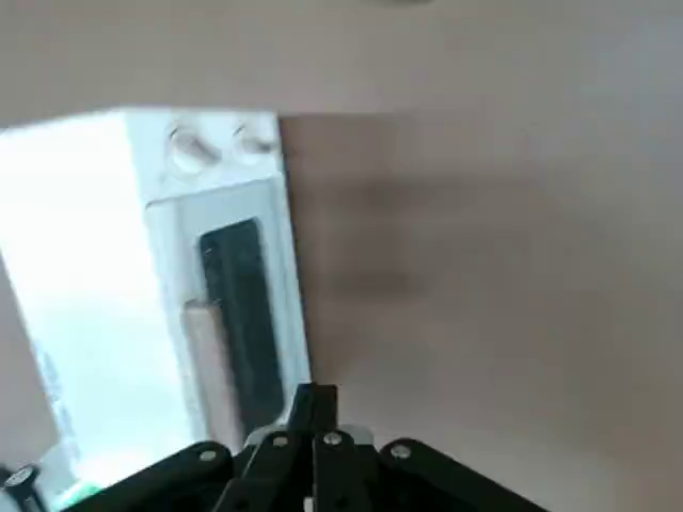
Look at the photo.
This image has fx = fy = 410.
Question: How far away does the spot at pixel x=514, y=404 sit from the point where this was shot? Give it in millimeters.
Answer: about 424 mm

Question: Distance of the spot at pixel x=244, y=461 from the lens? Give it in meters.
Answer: about 0.105 m

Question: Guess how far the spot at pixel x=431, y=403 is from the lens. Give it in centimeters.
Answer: about 46.0 cm

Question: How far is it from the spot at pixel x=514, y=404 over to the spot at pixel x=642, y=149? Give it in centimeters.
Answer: about 26.5 cm

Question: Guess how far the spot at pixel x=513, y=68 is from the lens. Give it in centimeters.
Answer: about 33.5 cm

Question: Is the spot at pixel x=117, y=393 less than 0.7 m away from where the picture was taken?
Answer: yes

